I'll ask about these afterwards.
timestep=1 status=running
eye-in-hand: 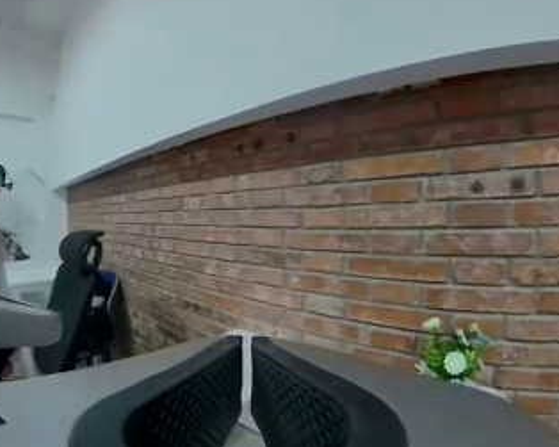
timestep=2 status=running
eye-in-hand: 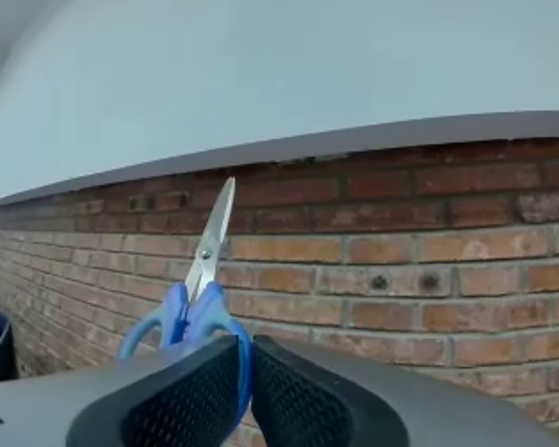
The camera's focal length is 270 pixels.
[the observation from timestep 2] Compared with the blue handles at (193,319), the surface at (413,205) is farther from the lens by 34.0 cm.
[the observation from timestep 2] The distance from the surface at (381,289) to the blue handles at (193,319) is 41.4 cm.
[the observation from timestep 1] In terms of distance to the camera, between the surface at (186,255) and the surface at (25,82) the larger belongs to the surface at (25,82).
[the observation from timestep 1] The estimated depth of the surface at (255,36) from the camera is 61.0 cm.
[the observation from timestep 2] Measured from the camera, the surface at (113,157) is 56.1 cm away.
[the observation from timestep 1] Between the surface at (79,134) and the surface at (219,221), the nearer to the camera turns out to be the surface at (219,221).
